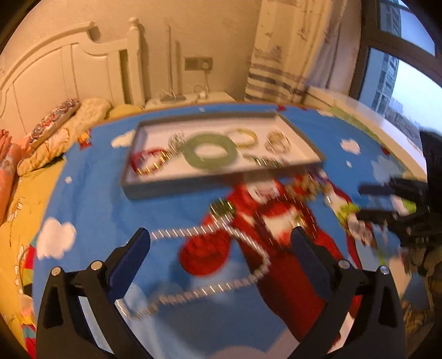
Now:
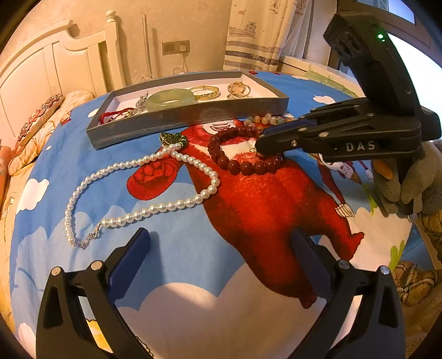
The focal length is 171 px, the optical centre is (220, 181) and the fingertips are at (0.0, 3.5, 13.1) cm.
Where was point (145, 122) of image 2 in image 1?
[187, 182]
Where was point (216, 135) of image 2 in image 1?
[262, 204]
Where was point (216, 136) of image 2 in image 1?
[262, 205]
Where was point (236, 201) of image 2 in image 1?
[284, 280]
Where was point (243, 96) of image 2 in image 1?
[284, 152]
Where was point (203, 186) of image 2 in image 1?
[255, 265]
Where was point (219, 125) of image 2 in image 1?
[263, 191]
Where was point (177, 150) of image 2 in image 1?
[227, 223]
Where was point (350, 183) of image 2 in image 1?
[371, 251]
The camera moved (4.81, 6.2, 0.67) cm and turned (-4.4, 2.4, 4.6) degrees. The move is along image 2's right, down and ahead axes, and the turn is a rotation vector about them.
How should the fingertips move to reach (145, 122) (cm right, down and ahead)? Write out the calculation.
Same point in image 1: (187, 182)
Lens distortion: too large to triangulate
Estimated depth ≈ 18.3 cm
Right of the camera ≈ -9.1 cm
Down from the camera ≈ -7.1 cm
From the fingertips = (right, down, depth) − fingertips = (-9.1, -7.1, 18.3) − (0.0, 3.5, 13.1) = (-9.1, -10.6, 5.2) cm
Between the fingers? no
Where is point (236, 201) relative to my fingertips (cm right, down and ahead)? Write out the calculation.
Same point in image 1: (284, 280)
Lens distortion: too large to triangulate
Estimated depth ≈ 13.7 cm
Right of the camera = (x − centre x) × depth ÷ focal length = (236 − 220) × 13.7 ÷ 171 = 1.3 cm
Down from the camera = (y − centre y) × depth ÷ focal length = (201 − 181) × 13.7 ÷ 171 = 1.6 cm
From the fingertips = (right, down, depth) − fingertips = (1.3, 1.6, 13.7) − (0.0, 3.5, 13.1) = (1.3, -1.9, 0.6) cm
Between the fingers? maybe
